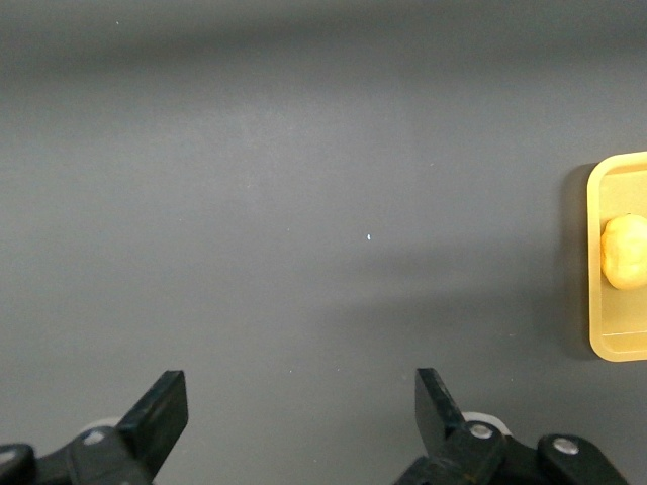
Query: What's the distance to the potato seen at (625, 253) from the camera position?
A: 18.0 inches
B: 10.0 inches
C: 3.0 inches
D: 5.5 inches
Result: A
Query: Is the point at (131, 413) further back in the scene than the point at (462, 283)?
A: Yes
B: No
Result: B
Query: Find the depth of the point at (562, 160).
A: 19.4 inches
B: 11.5 inches
C: 33.0 inches
D: 6.8 inches
Result: A
Query: What distance separates the point at (507, 333) from the camera?
A: 44.5 inches
B: 4.7 inches
C: 21.1 inches
D: 10.0 inches
Result: C
Query: Compute the norm of the vector from the point at (131, 413) to the point at (3, 312).
A: 23.9 inches
B: 75.4 inches
C: 42.4 inches
Result: A
Query: what depth is the point at (254, 385) at
A: 12.3 inches
B: 6.8 inches
C: 40.3 inches
D: 22.3 inches
Result: D
Query: The point at (507, 333) and the potato seen at (625, 253): distance?
A: 4.1 inches
B: 2.5 inches
C: 6.7 inches
Result: C
